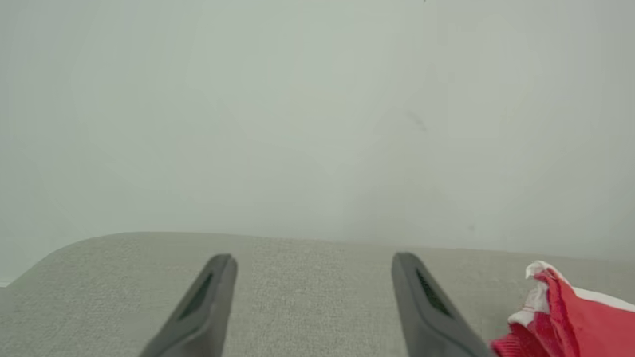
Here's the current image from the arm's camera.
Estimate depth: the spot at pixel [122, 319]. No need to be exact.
approximately 280 millimeters
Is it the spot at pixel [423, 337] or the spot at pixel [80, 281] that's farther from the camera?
the spot at pixel [80, 281]
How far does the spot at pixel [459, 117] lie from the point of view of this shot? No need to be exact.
approximately 620 millimeters
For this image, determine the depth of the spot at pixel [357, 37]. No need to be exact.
approximately 585 millimeters
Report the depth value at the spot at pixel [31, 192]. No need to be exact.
approximately 675 millimeters
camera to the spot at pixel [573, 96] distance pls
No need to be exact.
approximately 607 millimeters
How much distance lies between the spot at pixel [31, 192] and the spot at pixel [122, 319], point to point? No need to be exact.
approximately 542 millimeters
